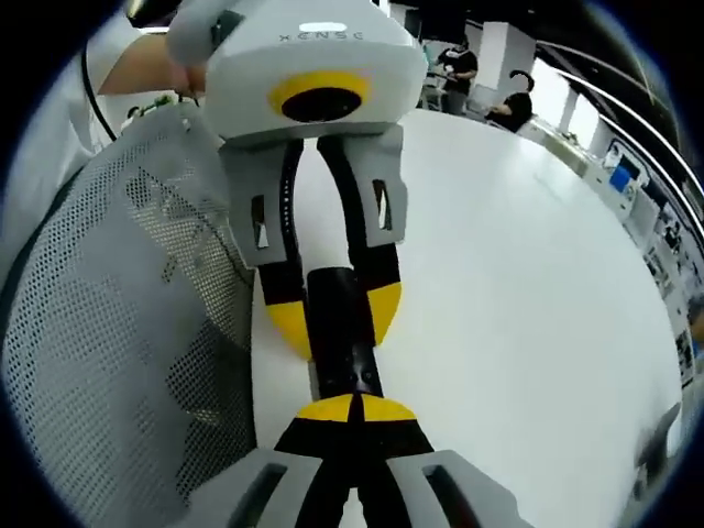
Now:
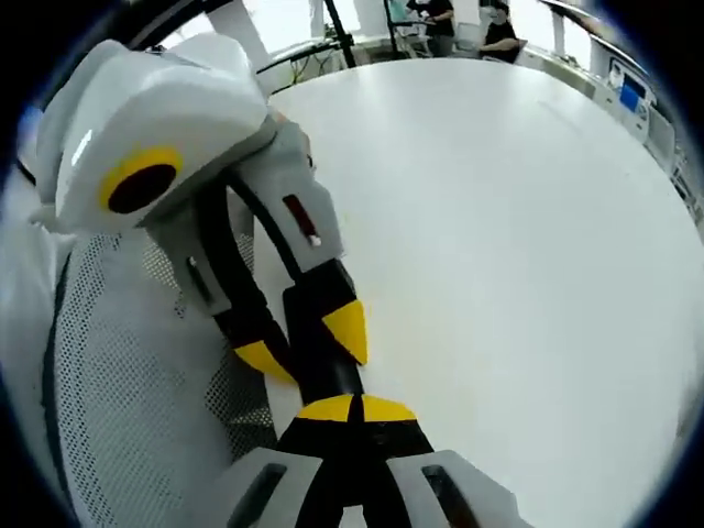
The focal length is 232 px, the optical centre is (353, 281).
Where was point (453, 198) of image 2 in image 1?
[447, 239]
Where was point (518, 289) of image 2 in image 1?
[493, 320]
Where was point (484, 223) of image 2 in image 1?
[470, 264]
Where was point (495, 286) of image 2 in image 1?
[474, 314]
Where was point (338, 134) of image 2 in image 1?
hidden
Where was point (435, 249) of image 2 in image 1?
[427, 275]
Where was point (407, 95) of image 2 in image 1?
[419, 143]
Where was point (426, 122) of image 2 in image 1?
[432, 172]
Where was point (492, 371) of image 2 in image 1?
[469, 382]
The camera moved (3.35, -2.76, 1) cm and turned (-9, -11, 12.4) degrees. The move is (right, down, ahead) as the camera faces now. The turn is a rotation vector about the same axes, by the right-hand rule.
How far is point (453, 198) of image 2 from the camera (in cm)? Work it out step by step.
Same point in image 1: (447, 239)
Lens distortion: too large to triangulate
Estimated depth ≈ 18.1 cm
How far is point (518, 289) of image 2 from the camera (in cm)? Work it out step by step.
Same point in image 1: (493, 320)
Lens distortion: too large to triangulate
Estimated depth ≈ 13.6 cm
